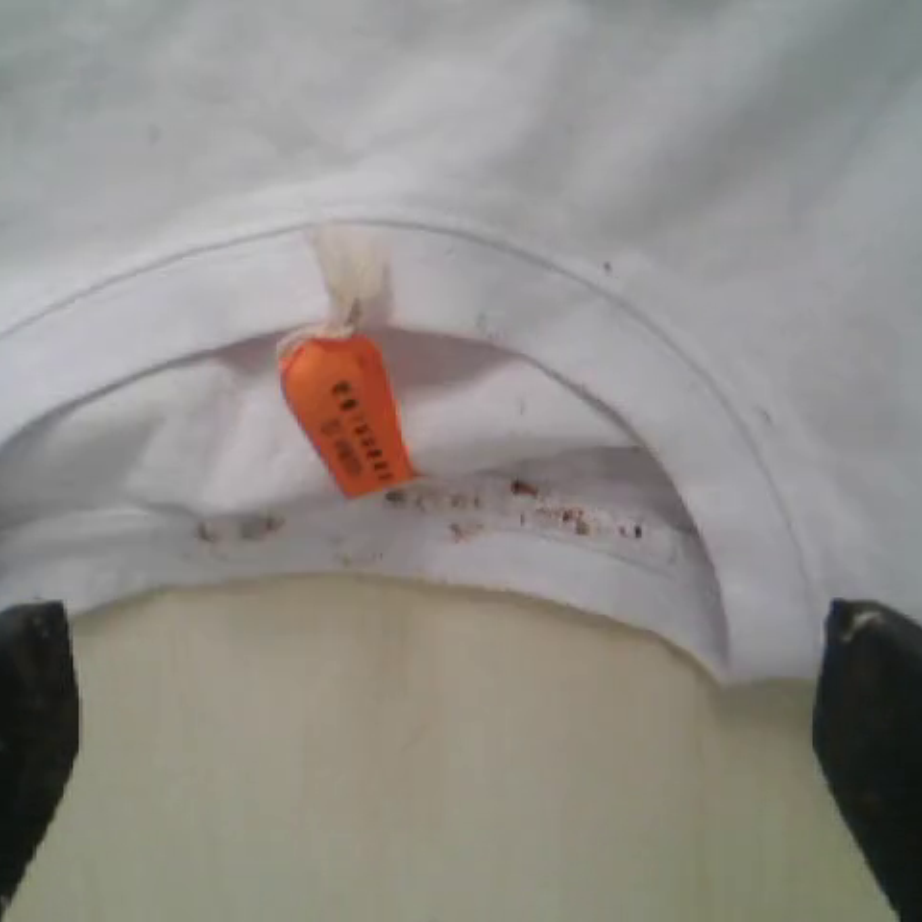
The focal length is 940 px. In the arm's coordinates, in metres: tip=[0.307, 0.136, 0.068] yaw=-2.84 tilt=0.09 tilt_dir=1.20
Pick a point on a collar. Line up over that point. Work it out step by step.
Collar: pixel (408, 289)
Going straight down, the gripper lands at: (472, 395)
Offset right in the picture ≈ -0.014 m
Offset up in the picture ≈ 0.023 m
Picture right, in the arm's axes = (cos(yaw), sin(yaw)) = (cos(-2.84), sin(-2.84)) = (-0.955, -0.297)
Picture up, in the arm's axes = (-sin(yaw), cos(yaw)) = (0.297, -0.955)
Move = offset right × picture right + offset up × picture up = -0.014 × (-0.955, -0.297) + 0.023 × (0.297, -0.955) = (0.020, -0.018) m
Goal = tip + move = (0.307, 0.136) + (0.020, -0.018) = (0.327, 0.118) m
Distance to move = √(0.020² + (-0.018)²) = 0.027 m
Already lined up (within 0.02 m)? 0.027 ≥ 0.02, so no
